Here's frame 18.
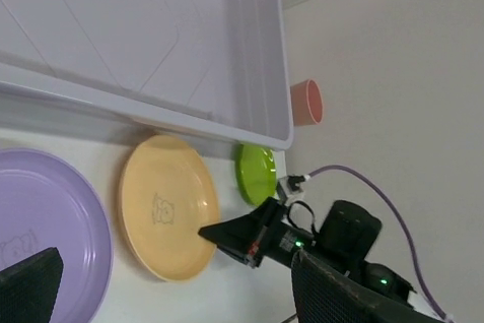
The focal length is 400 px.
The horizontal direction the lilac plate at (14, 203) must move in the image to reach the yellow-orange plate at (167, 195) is right.
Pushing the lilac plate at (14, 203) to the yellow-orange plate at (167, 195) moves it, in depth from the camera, farther
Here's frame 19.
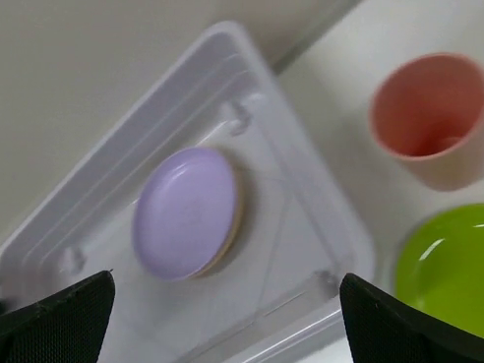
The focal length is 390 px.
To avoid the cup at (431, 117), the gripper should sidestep left.
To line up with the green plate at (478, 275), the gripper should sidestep right.
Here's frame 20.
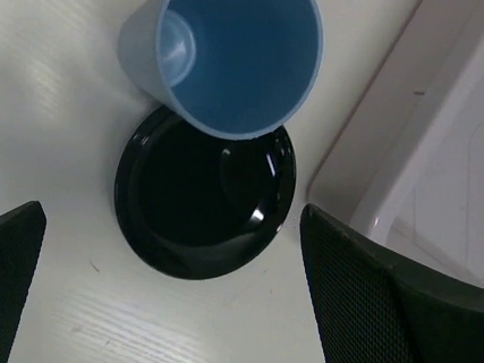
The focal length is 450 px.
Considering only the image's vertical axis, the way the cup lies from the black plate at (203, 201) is up.
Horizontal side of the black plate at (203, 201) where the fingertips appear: left
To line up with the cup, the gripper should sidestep right.
